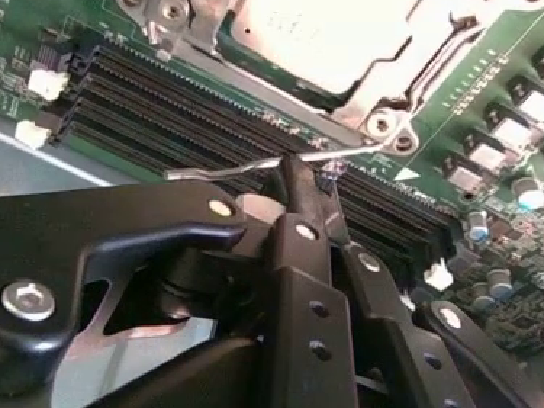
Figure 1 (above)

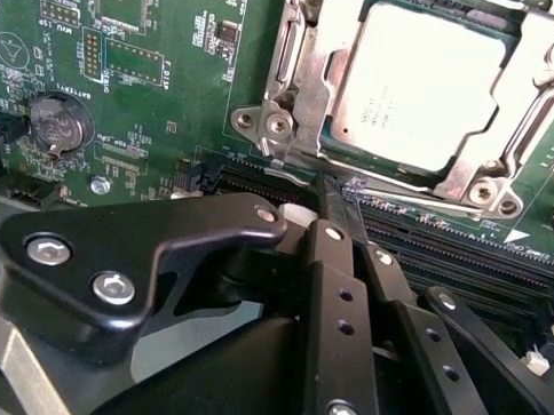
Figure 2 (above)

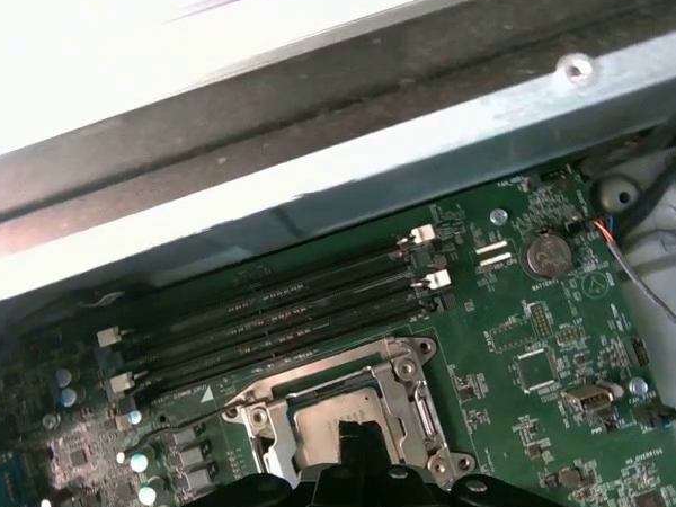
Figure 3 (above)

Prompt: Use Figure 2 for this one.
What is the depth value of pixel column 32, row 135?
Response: It's 7 inches away.

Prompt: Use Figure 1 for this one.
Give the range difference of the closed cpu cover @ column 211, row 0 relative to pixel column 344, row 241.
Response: 1 inch more distance.

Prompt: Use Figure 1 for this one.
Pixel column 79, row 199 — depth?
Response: About 4 inches.

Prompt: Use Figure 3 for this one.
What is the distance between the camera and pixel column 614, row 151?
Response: I'd estimate 7 inches.

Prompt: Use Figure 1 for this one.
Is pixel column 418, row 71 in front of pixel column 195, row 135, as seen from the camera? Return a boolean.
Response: True

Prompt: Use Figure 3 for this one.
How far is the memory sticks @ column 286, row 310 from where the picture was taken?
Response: The camera is 8 inches from the memory sticks @ column 286, row 310.

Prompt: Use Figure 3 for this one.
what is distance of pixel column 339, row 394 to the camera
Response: The camera is 8 inches from pixel column 339, row 394.

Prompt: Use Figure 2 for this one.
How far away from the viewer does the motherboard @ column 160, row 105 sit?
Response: I'd estimate 6 inches.

